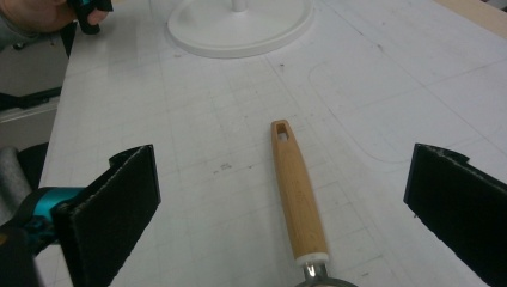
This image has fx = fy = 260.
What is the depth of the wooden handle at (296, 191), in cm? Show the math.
True size ≈ 2.1 cm
Endpoints: (281, 195), (311, 188)
Size in the image = √((311 - 281)² + (195 - 188)²) = 31 px
Depth = focal length × true size / size in the image = 260 × 2.1 / 31 = 17.6 cm
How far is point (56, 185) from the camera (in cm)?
22.8
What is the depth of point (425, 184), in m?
0.083
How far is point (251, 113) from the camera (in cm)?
25.7
